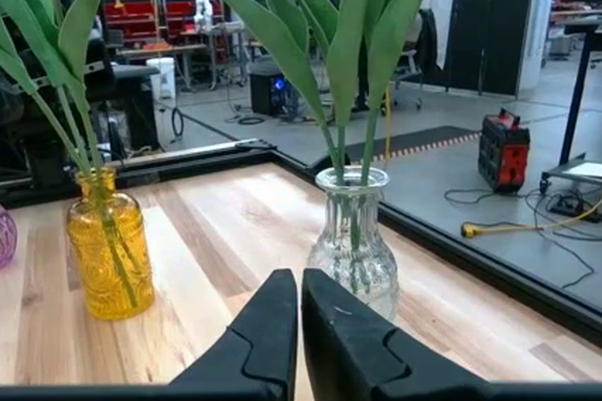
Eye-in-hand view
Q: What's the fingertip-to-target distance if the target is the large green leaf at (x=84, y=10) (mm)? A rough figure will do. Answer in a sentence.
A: It's 254 mm.
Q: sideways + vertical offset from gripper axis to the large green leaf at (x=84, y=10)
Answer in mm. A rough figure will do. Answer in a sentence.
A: It's 117 mm left and 75 mm up in the gripper's frame.
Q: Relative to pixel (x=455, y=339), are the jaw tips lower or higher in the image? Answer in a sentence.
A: The jaw tips are higher in the image.
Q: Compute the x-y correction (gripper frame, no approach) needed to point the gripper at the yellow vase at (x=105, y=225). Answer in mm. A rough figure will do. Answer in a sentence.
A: In the gripper's frame, pointing the fingers straight at the yellow vase at (x=105, y=225) calls for a shift of 132 mm left and 84 mm down.
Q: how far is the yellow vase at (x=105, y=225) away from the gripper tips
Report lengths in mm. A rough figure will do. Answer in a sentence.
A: It measures 293 mm.
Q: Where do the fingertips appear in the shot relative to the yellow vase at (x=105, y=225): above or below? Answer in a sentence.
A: The fingertips appear below the yellow vase at (x=105, y=225) in the shot.
